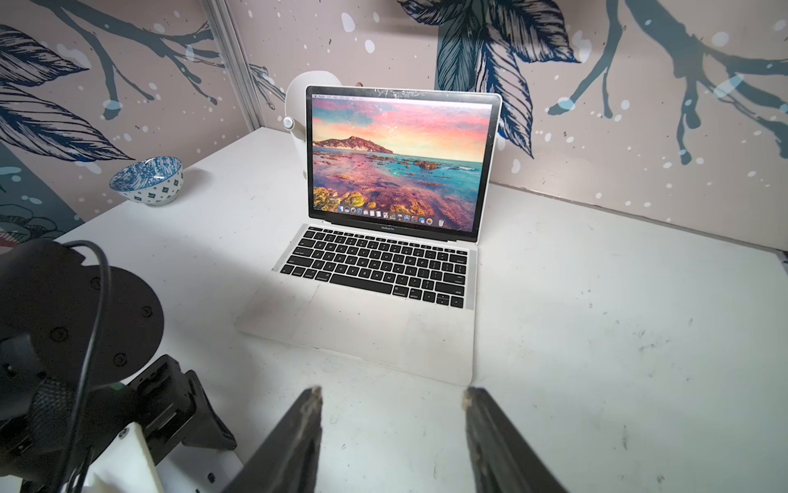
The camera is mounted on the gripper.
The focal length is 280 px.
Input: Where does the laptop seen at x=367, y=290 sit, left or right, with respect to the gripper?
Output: My answer: left.
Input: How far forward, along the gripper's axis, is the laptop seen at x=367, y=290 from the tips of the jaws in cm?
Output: 26.8 cm from the fingertips.
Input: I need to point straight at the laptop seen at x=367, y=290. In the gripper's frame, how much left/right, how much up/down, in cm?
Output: You'd move 4.1 cm to the left and 14.6 cm down.
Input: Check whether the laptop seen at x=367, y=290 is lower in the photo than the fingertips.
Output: No.
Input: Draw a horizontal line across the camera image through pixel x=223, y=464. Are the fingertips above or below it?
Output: The fingertips appear above pixel x=223, y=464 in the camera image.
